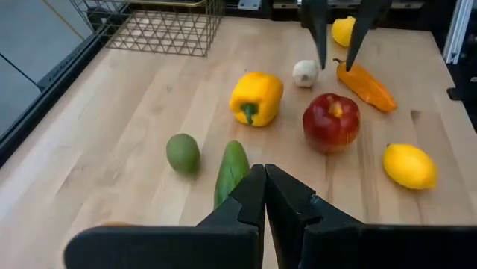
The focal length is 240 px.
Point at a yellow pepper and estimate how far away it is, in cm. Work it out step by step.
Pixel: (257, 93)
Edge pixels: (249, 124), (262, 72)
Apparent size = sqrt((262 - 249)^2 + (124 - 72)^2) = 54 px
Physical size ≈ 8.1 cm
Distance from the camera = focal length * physical size / apparent size = 240 * 8.1 / 54 = 36.0 cm
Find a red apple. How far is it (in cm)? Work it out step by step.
Pixel: (332, 112)
Edge pixels: (331, 93), (331, 152)
Apparent size = 152 - 93 = 59 px
Physical size ≈ 7.9 cm
Distance from the camera = focal length * physical size / apparent size = 240 * 7.9 / 59 = 32.1 cm
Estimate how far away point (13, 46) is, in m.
2.06
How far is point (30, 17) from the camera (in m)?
2.34
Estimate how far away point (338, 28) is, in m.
0.50
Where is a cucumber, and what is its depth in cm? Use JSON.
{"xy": [234, 170], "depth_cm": 31.2}
